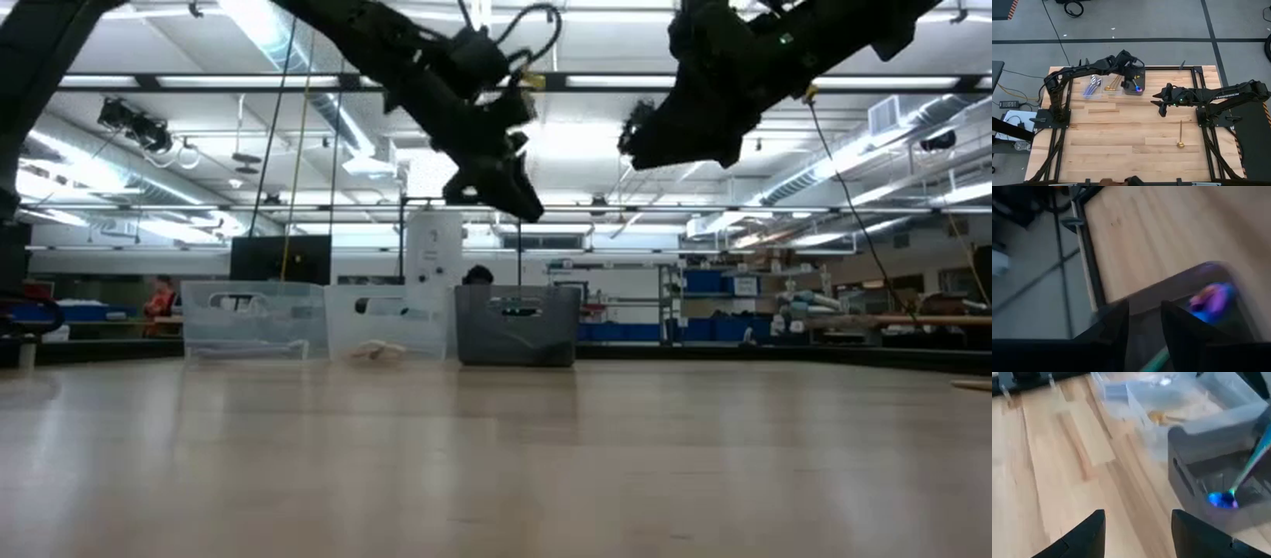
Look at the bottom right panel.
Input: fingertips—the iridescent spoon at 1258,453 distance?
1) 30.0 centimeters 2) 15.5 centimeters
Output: 1
